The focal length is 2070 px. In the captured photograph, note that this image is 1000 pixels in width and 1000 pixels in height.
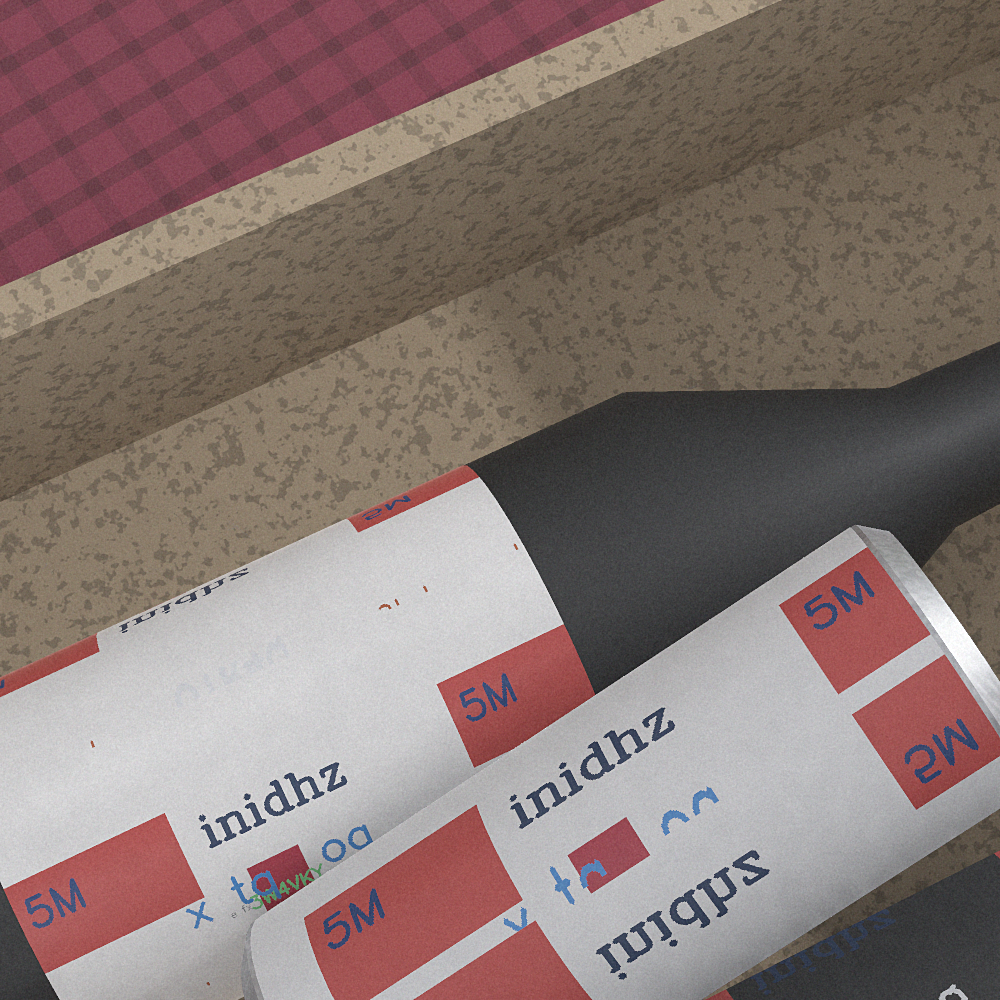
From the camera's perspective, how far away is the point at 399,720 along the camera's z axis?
37.3cm

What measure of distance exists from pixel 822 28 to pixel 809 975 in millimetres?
201

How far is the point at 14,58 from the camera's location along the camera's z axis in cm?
50.8

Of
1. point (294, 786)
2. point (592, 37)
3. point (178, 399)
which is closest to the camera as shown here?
point (294, 786)

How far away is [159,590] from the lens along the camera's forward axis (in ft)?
1.508

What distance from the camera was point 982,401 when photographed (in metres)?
0.415

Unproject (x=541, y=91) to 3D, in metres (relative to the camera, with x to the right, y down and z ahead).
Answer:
(0.008, -0.083, 0.418)

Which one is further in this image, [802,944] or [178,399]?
[178,399]

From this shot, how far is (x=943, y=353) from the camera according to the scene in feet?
1.562

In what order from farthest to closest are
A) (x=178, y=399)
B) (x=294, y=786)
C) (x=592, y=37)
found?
(x=178, y=399) → (x=592, y=37) → (x=294, y=786)

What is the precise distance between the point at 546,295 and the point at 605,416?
8.4 cm

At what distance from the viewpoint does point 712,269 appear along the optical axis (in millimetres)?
484

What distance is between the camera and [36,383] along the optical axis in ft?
1.392

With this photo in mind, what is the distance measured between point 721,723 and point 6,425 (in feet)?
0.593

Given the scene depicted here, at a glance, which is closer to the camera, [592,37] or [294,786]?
[294,786]

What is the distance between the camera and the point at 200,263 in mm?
411

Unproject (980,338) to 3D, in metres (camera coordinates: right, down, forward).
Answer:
(0.111, -0.037, 0.477)

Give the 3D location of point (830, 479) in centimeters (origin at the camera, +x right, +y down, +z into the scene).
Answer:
(6.3, -0.4, 39.7)

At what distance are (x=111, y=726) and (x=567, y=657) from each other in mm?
84

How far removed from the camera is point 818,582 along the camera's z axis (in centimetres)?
33.9

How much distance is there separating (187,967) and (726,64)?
216 millimetres
